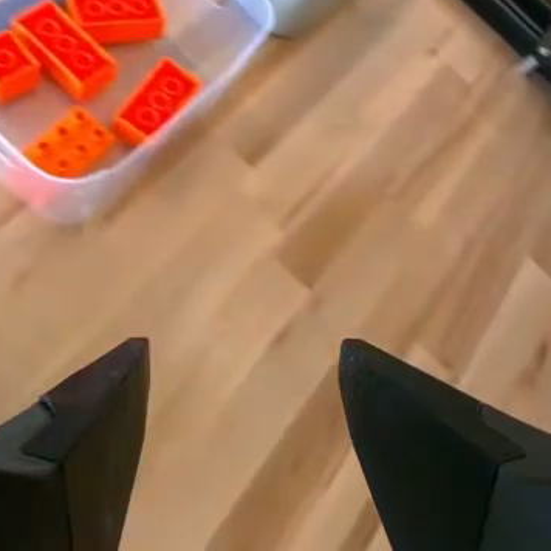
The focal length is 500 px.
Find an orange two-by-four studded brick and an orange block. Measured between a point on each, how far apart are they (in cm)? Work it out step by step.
Orange two-by-four studded brick: at (119, 17), depth ≈ 35.4 cm
Orange block: at (82, 65), depth ≈ 33.3 cm
Gap across the image ≈ 4.8 cm
Depth gap = 35.4 − 33.3 = 2.1 cm
Distance = √(gap across the image² + depth gap²) = √(4.8² + 2.1²) = 5.2 cm
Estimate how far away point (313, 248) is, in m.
0.376
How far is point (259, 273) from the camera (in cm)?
35.8
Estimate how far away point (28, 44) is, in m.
0.331
